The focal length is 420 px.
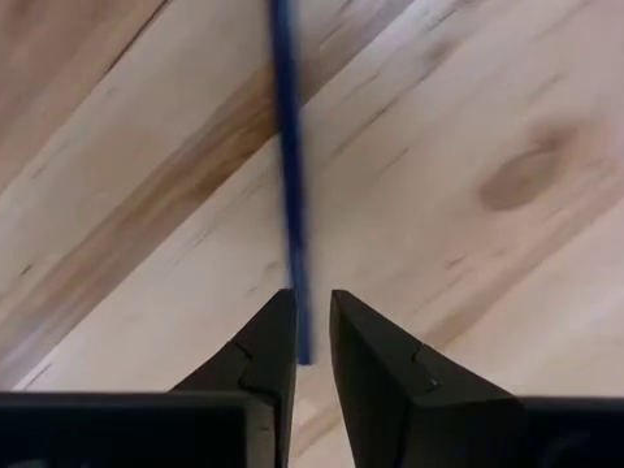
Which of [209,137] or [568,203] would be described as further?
[568,203]

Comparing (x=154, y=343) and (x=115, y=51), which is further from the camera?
(x=154, y=343)

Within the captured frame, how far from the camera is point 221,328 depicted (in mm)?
141

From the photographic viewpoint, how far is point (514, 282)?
152 millimetres

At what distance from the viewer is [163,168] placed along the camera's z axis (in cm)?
12.1

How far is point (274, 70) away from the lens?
0.384ft

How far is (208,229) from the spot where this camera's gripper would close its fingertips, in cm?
4.5

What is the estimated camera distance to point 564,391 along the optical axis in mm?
173

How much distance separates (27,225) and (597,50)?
0.177 m

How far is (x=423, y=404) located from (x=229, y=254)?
8.7 cm

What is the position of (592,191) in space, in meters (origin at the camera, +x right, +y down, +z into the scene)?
(0.092, -0.014, 0.144)

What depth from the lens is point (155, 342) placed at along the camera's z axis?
139 mm

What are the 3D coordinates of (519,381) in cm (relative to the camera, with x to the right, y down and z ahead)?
(8.0, 5.7, 16.7)

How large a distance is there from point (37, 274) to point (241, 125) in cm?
8.0

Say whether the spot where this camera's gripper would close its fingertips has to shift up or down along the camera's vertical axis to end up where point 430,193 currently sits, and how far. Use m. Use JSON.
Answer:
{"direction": "up", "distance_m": 0.033}

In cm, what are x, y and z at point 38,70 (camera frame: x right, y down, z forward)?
(-7.4, -4.4, 10.8)

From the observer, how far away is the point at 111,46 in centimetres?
10.9

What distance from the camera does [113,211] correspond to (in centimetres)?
12.3

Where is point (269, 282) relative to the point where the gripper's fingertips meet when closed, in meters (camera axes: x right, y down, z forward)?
(-0.016, -0.004, 0.028)

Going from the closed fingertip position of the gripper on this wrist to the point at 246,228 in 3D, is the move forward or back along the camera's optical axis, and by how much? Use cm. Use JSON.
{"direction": "forward", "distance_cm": 2.1}

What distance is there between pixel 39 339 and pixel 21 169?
5.7 cm

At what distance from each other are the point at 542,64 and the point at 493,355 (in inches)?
3.97

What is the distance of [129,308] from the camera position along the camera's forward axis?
13.4 cm

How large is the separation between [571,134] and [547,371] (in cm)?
9.0
